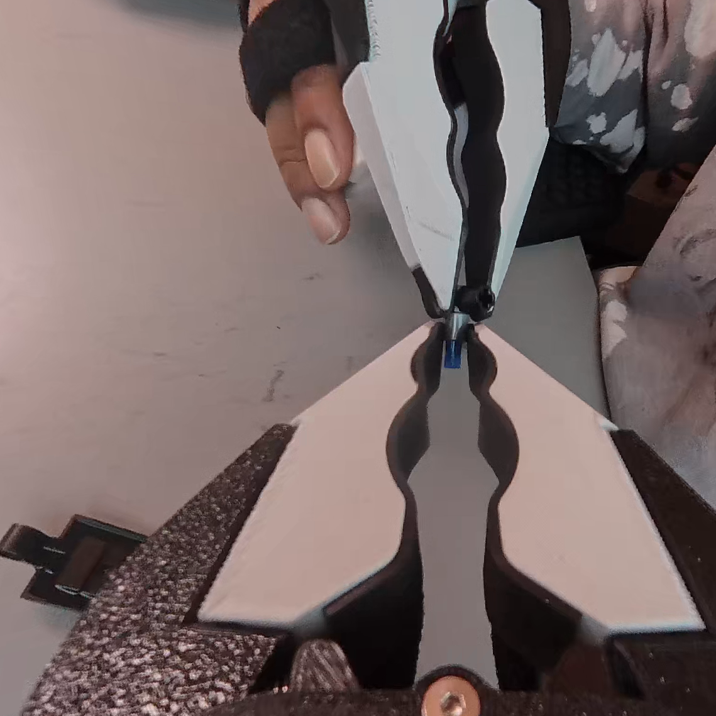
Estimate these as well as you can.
### What distance is the spot at (95, 300) from the camera at in mm? Answer in a sentence.
The distance between the lens and the spot at (95, 300) is 217 millimeters.

### What distance is the dark grey holed beam seen at (478, 301) from the camera at in mm? Answer in a sentence.
The distance between the lens and the dark grey holed beam seen at (478, 301) is 139 millimeters.

### What distance is the spot at (640, 576) from the camera at in mm? Answer in a sentence.
The distance between the lens and the spot at (640, 576) is 61 millimeters.

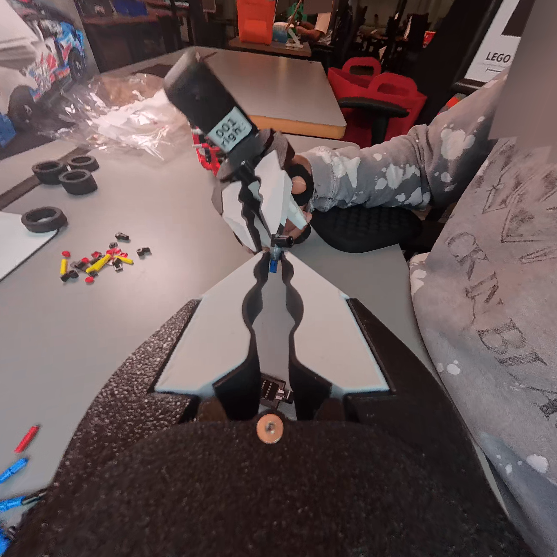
### What distance is the small grey-and-black connector seen at (281, 241) from the camera at in mm? Answer in a sentence.
The distance between the lens and the small grey-and-black connector seen at (281, 241) is 155 millimeters.

### What distance is the spot at (427, 516) from the camera at in mm? Answer in a sentence.
The distance between the lens and the spot at (427, 516) is 40 millimeters.

### What distance is the spot at (271, 163) from the camera at in mm? Answer in a sentence.
The distance between the lens and the spot at (271, 163) is 203 millimeters.

